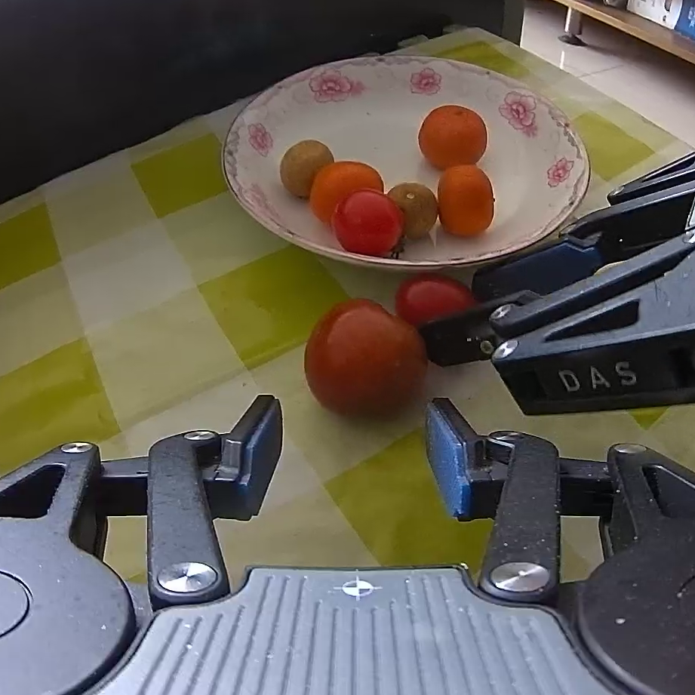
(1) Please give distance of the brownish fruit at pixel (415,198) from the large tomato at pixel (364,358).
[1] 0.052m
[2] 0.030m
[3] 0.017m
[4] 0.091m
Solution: 4
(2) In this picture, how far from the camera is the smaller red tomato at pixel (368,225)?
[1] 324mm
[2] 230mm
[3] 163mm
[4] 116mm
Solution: 2
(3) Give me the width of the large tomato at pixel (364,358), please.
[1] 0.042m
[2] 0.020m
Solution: 1
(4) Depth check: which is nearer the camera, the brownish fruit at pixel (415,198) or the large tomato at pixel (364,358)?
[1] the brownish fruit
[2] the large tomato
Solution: 2
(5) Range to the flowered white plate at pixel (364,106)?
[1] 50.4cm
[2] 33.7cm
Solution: 2
